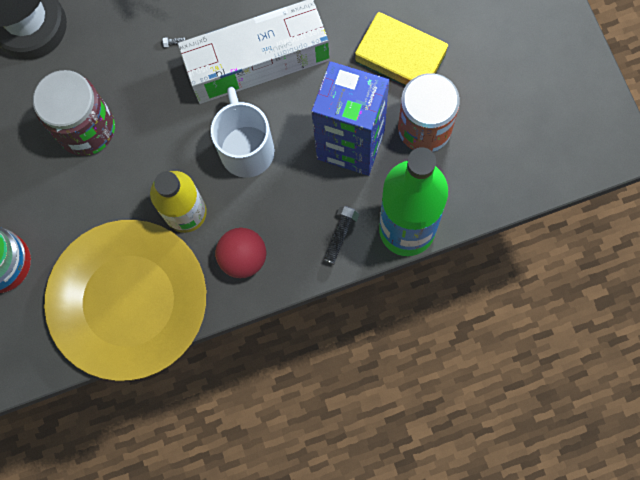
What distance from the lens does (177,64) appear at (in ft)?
4.637

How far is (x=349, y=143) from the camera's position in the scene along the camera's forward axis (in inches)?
49.57

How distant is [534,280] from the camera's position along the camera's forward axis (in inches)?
80.67

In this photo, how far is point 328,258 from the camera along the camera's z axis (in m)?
1.324

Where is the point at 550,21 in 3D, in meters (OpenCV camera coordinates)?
(0.325, -0.308, 1.409)

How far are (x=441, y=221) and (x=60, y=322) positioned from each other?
0.525 m

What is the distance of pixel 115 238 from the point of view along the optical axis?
134.5cm

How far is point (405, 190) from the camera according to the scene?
3.678 ft

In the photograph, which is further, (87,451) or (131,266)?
(87,451)

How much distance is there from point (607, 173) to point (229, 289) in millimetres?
535

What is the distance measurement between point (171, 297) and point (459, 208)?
40.5 centimetres

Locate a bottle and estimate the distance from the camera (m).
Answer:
[412, 204], 1.133 m

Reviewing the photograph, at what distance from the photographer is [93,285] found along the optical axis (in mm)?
1341

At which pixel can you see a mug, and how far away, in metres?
[242, 138], 1.381 metres

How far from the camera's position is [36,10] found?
1365 millimetres

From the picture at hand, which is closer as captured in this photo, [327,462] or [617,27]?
[327,462]

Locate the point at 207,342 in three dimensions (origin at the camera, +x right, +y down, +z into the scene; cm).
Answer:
(-23.0, 21.0, 204.3)

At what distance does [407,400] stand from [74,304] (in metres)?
0.871

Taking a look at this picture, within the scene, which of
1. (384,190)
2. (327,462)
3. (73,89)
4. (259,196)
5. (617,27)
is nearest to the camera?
(384,190)
